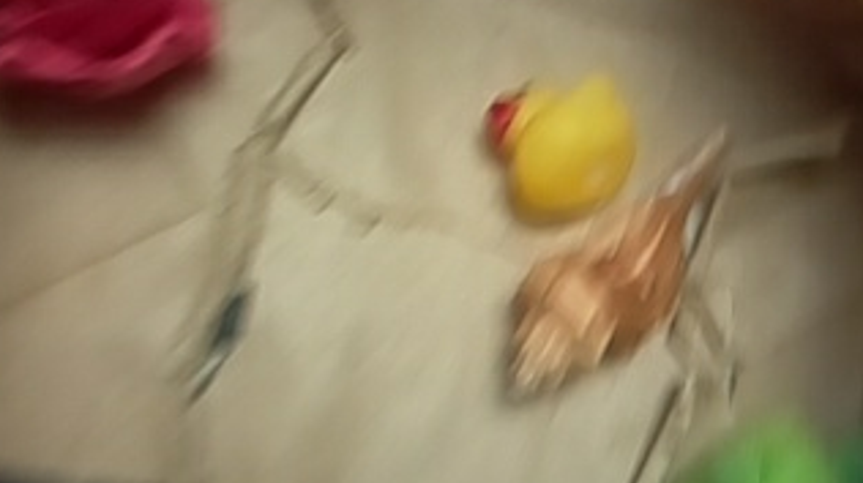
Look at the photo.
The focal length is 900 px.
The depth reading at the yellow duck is 8.7 inches.
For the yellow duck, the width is 1.3 inches.
